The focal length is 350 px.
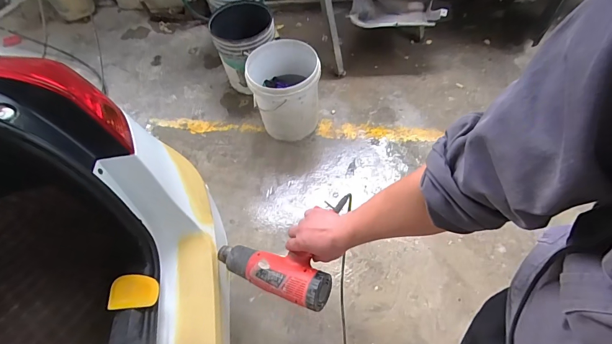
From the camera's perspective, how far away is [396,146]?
1679 millimetres

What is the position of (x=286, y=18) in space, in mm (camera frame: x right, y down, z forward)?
(-132, -1034, 2331)

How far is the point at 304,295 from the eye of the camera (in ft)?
2.014

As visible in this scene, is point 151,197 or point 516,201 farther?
point 151,197

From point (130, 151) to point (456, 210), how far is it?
22.47 inches

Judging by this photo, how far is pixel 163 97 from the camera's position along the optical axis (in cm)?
195.8

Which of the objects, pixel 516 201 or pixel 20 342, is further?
pixel 20 342

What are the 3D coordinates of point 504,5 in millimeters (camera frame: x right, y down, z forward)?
(1246, -1043, 2176)

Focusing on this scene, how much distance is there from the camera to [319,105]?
6.057 ft

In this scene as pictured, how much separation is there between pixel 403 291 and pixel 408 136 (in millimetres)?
744

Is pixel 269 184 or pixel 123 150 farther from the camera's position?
pixel 269 184

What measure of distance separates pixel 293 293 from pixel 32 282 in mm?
708

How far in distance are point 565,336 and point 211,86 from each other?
1951 mm

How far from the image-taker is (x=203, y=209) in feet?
2.651

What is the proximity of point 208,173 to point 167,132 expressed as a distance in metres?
0.343

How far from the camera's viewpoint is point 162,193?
71.3 cm

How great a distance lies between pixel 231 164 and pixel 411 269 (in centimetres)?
95.8

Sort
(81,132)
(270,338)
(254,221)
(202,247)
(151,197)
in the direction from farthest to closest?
(254,221) → (270,338) → (202,247) → (151,197) → (81,132)

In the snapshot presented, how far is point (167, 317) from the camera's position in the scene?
2.225ft

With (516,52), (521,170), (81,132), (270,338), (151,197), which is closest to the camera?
(521,170)

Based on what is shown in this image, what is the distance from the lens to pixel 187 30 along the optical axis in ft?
7.614

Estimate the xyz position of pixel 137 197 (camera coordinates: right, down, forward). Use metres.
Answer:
(-0.338, 0.050, 0.694)

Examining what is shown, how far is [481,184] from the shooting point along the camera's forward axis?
0.307m
